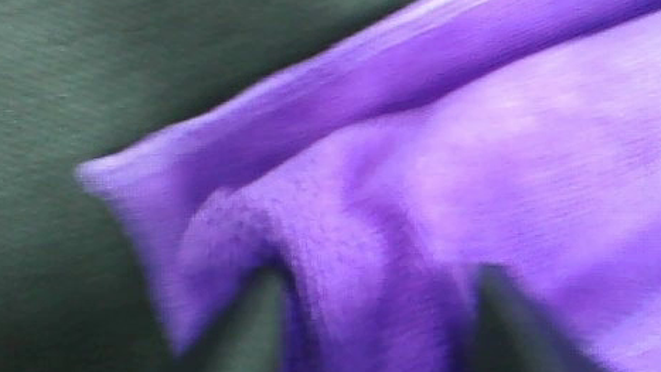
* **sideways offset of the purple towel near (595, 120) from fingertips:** Right by 4.6 cm
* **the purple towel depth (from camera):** 14.3 cm
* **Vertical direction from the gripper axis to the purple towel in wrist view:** Up
